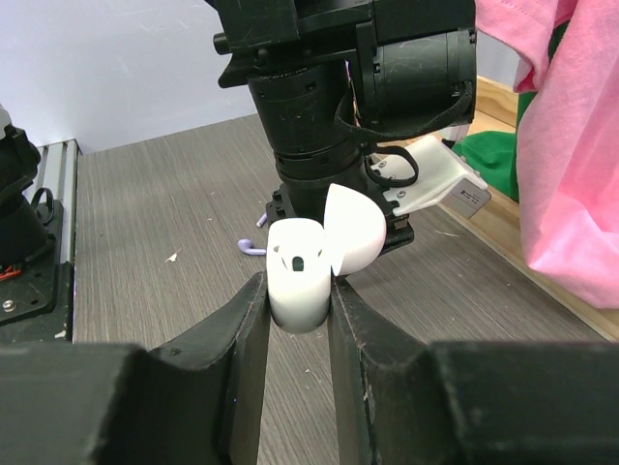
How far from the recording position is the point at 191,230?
1.429ft

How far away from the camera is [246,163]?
0.547 m

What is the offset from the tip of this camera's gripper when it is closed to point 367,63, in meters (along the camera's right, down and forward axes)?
(0.032, -0.101, 0.032)

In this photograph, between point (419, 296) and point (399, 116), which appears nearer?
point (399, 116)

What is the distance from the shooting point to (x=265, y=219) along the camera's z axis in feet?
1.432

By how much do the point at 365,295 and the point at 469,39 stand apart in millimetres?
229

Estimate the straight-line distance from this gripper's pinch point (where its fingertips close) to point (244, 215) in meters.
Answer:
0.312

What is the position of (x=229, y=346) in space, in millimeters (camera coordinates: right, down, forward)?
(-16, 23, 79)

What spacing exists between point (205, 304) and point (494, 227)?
287 millimetres

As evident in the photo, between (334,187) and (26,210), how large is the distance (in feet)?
1.240

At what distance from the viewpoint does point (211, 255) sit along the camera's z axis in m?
0.401

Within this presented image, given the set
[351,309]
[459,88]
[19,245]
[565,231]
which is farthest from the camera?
[19,245]

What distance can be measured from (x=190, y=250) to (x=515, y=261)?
328 mm

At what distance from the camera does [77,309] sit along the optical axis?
35.6 cm

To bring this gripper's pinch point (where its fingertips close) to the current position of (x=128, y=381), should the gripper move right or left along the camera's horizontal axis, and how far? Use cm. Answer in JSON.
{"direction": "left", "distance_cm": 1.6}

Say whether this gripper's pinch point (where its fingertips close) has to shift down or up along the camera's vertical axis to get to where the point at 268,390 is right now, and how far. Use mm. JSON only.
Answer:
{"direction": "down", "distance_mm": 97}

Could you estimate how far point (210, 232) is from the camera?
43.2cm

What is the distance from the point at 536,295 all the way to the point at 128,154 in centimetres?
57.8

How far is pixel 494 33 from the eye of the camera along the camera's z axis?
0.638 ft

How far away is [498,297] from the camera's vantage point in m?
0.333

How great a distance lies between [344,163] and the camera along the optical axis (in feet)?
0.747

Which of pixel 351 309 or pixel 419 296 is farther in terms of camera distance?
pixel 419 296

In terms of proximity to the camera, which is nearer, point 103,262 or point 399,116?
point 399,116

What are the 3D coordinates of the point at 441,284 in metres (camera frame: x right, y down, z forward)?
(0.127, 0.044, 0.351)

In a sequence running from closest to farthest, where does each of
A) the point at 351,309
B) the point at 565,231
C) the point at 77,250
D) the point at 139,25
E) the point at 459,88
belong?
the point at 351,309, the point at 459,88, the point at 565,231, the point at 77,250, the point at 139,25

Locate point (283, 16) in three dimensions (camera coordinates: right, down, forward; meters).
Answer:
(-0.009, -0.096, 0.164)
